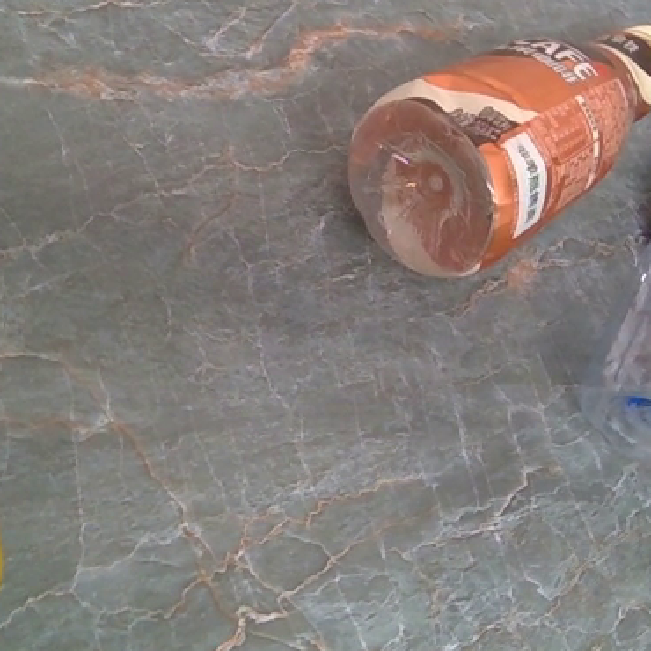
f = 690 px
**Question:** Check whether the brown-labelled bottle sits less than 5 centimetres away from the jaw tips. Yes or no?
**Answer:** no

